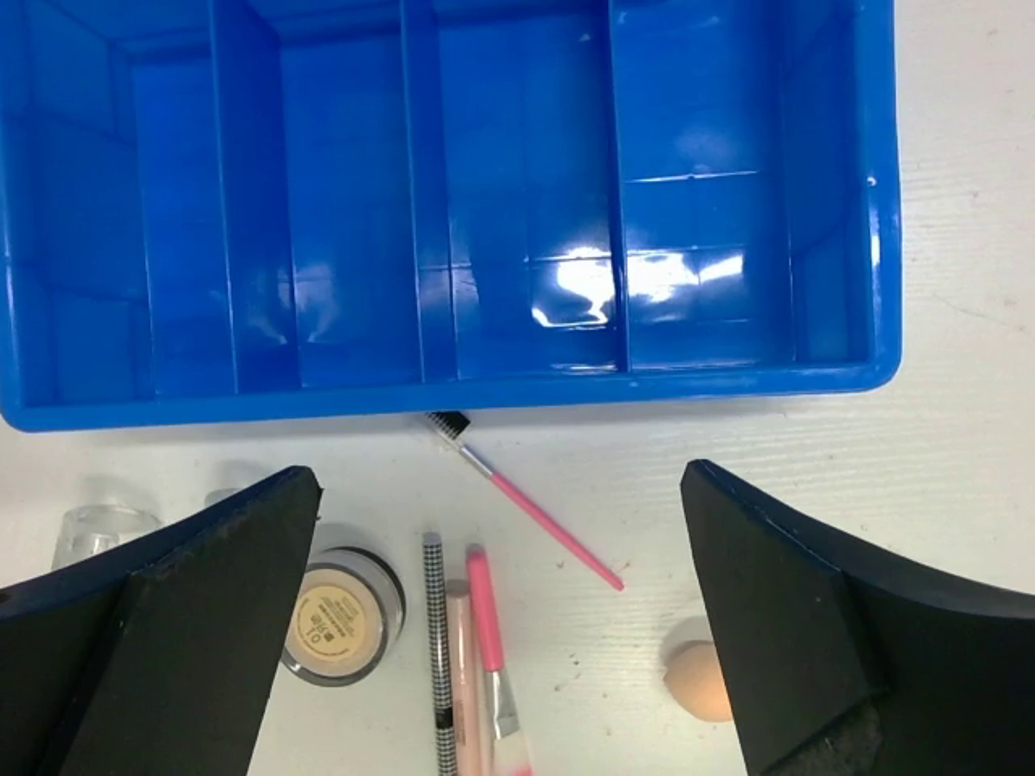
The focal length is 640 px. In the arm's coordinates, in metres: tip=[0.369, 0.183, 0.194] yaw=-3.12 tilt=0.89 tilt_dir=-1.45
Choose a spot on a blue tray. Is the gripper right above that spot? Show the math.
Blue tray: at (485, 393)
Where the gripper would land: (554, 436)
Gap right in the image ≈ -0.018 m
Gap up in the image ≈ 0.019 m
Image right, in the arm's axes = (cos(yaw), sin(yaw)) = (cos(-3.12), sin(-3.12)) = (-1.000, -0.022)
Image up, in the arm's axes = (-sin(yaw), cos(yaw)) = (0.022, -1.000)
Move = gap right · image right + gap up · image up = -0.018 · (-1.000, -0.022) + 0.019 · (0.022, -1.000) = (0.018, -0.019) m
Goal = tip + move = (0.369, 0.183) + (0.018, -0.019) = (0.387, 0.164) m
Distance to move = √(0.018² + (-0.019)²) = 0.026 m
Lined up (within 0.02 m)? 0.026 ≥ 0.02, so no
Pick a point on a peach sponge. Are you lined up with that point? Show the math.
Peach sponge: at (699, 679)
Where the gripper would land: (554, 436)
Gap right in the image ≈ 0.066 m
Gap up in the image ≈ -0.109 m
Image right, in the arm's axes = (cos(yaw), sin(yaw)) = (cos(-3.12), sin(-3.12)) = (-1.000, -0.022)
Image up, in the arm's axes = (-sin(yaw), cos(yaw)) = (0.022, -1.000)
Move = gap right · image right + gap up · image up = 0.066 · (-1.000, -0.022) + (-0.109) · (0.022, -1.000) = (-0.068, 0.108) m
Goal = tip + move = (0.369, 0.183) + (-0.068, 0.108) = (0.301, 0.291) m
Distance to move = √((-0.068)² + 0.108²) = 0.128 m
Lined up (within 0.02 m)? 0.128 ≥ 0.02, so no
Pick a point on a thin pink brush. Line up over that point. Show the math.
Thin pink brush: at (528, 505)
Where the gripper would land: (554, 436)
Gap right in the image ≈ -0.014 m
Gap up in the image ≈ -0.034 m
Image right, in the arm's axes = (cos(yaw), sin(yaw)) = (cos(-3.12), sin(-3.12)) = (-1.000, -0.022)
Image up, in the arm's axes = (-sin(yaw), cos(yaw)) = (0.022, -1.000)
Move = gap right · image right + gap up · image up = -0.014 · (-1.000, -0.022) + (-0.034) · (0.022, -1.000) = (0.013, 0.034) m
Goal = tip + move = (0.369, 0.183) + (0.013, 0.034) = (0.382, 0.217) m
Distance to move = √(0.013² + 0.034²) = 0.036 m
Lined up before the move (within 0.02 m)? 0.036 ≥ 0.02, so no
